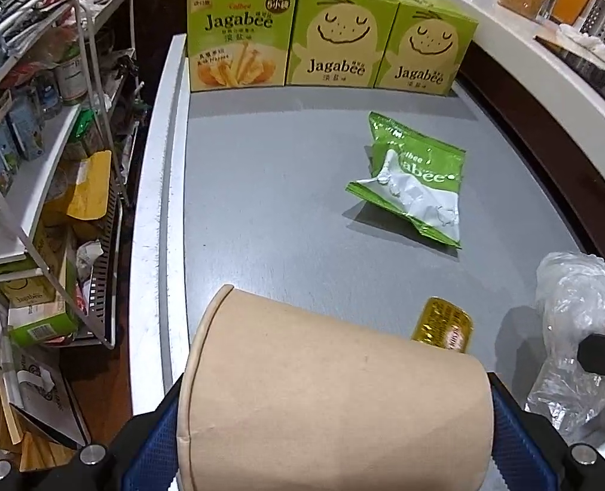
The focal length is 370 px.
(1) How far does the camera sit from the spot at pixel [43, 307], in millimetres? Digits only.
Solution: 585
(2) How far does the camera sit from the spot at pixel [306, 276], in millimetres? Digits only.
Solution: 234
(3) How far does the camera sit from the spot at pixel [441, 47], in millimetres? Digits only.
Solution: 355
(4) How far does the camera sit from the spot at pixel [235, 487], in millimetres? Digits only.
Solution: 81
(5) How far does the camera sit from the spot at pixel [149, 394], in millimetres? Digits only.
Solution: 161
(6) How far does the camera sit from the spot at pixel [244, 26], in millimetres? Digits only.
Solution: 306
